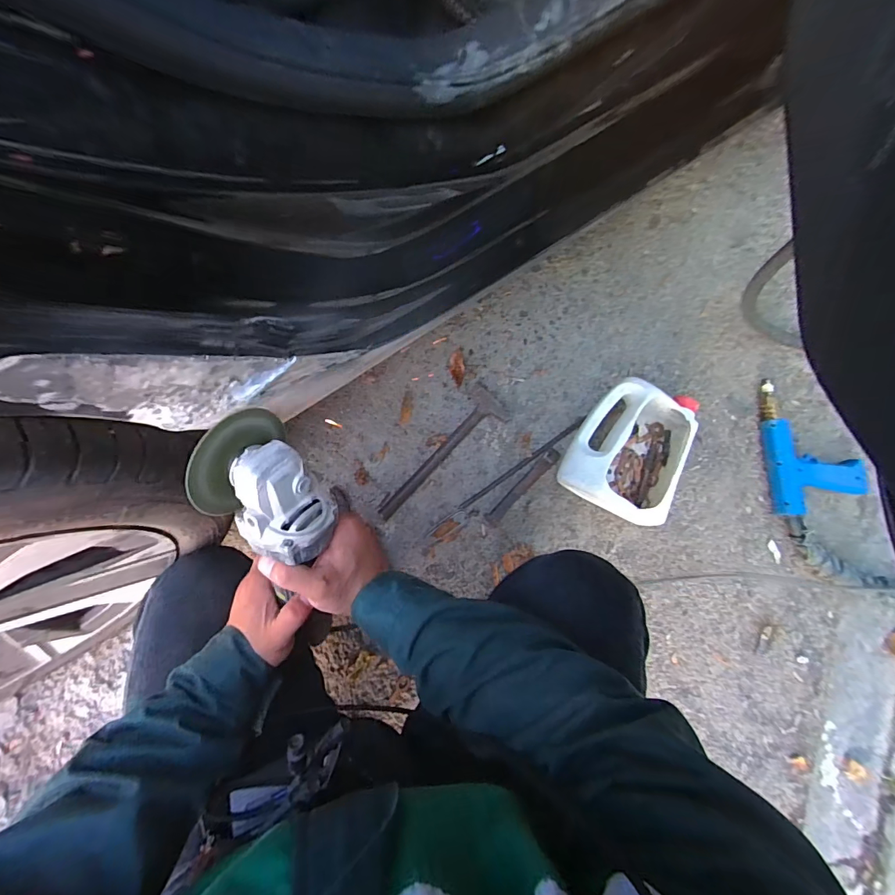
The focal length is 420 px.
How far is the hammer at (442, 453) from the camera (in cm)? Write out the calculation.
Edge pixels: (377, 512), (501, 403)
Actual size across the line of sight ≈ 29.4 cm
Size in pixels = √((501 - 377)² + (512 - 403)²) = 165 px
Depth = focal length × actual size / size in pixels = 420 × 29.4 / 165 = 74.8 cm
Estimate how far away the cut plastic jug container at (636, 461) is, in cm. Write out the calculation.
Edge pixels: (651, 383), (603, 510)
Actual size across the line of sight ≈ 23.5 cm
Size in pixels = √((651 - 603)² + (510 - 383)²) = 136 px
Depth = focal length × actual size / size in pixels = 420 × 23.5 / 136 = 72.6 cm
